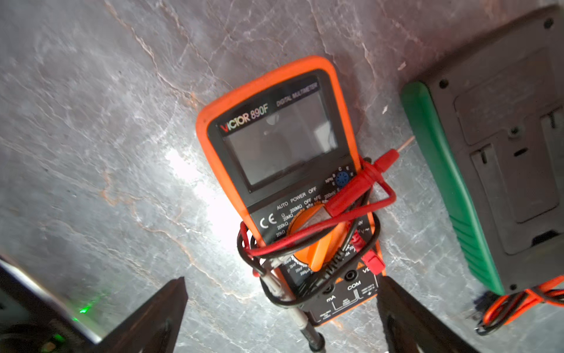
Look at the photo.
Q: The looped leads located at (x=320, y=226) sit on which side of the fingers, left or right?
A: Right, that's it.
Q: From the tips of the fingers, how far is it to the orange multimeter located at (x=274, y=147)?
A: 6.9 centimetres.
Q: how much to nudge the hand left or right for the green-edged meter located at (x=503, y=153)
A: Maybe 14.1 centimetres to the right.
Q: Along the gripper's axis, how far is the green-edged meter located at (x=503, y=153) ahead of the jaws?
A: 5.4 centimetres ahead.
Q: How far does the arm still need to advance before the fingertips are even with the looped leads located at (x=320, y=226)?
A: 2.8 centimetres ahead.
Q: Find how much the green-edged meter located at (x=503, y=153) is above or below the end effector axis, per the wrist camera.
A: I'd say 4.3 centimetres up.
